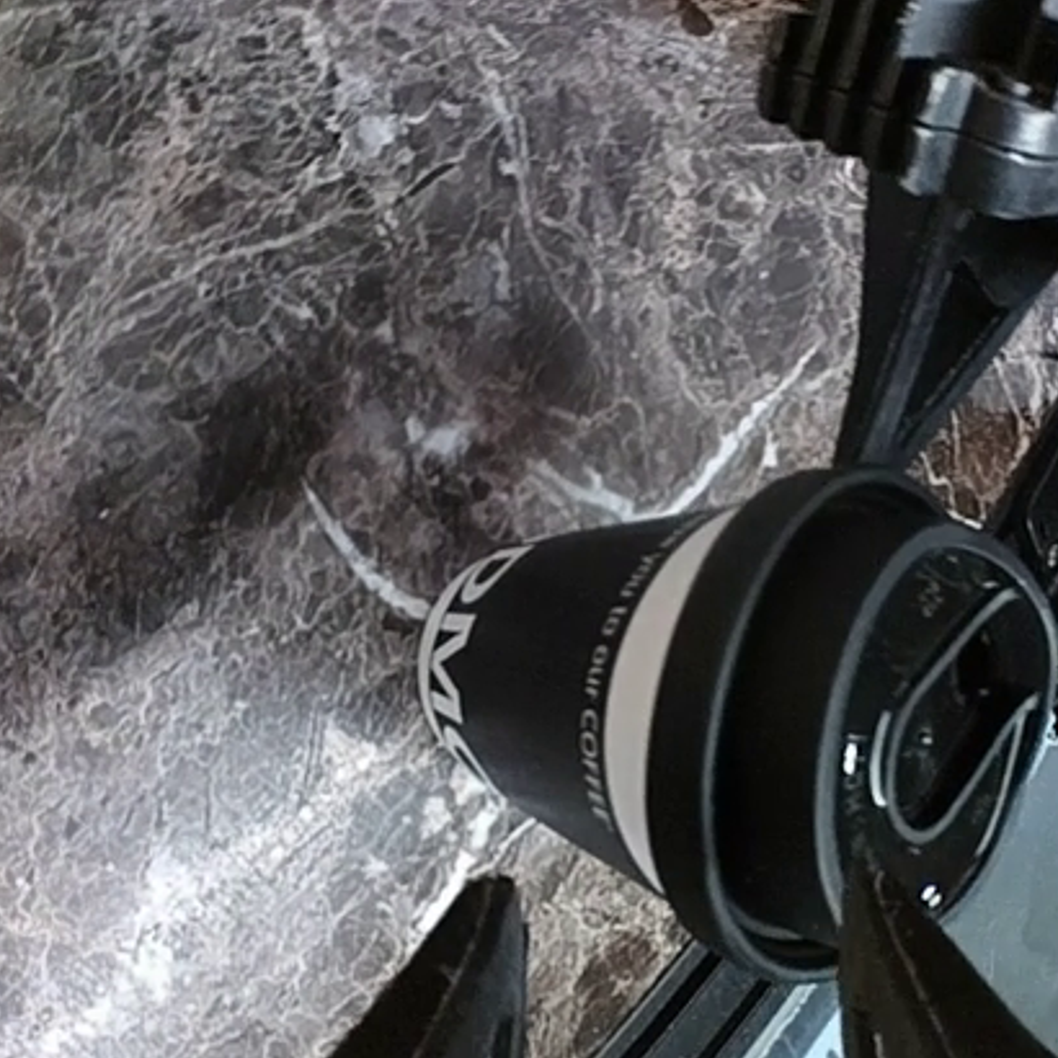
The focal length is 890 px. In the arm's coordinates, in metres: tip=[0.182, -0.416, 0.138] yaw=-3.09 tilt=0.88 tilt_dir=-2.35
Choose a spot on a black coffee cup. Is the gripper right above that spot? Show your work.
Black coffee cup: at (726, 700)
Going straight down, the gripper lands at: (318, 742)
Error right in the image ≈ 0.015 m
Error up in the image ≈ 0.023 m
Image right, in the arm's axes = (cos(yaw), sin(yaw)) = (cos(-3.09), sin(-3.09)) = (-0.999, -0.052)
Image up, in the arm's axes = (-sin(yaw), cos(yaw)) = (0.052, -0.999)
Move = error right × image right + error up × image up = 0.015 × (-0.999, -0.052) + 0.023 × (0.052, -0.999) = (-0.014, -0.024) m
Goal = tip + move = (0.182, -0.416) + (-0.014, -0.024) = (0.168, -0.440) m
Length of the move = √((-0.014)² + (-0.024)²) = 0.028 m
Lined up (within 0.02 m)? 0.028 ≥ 0.02, so no
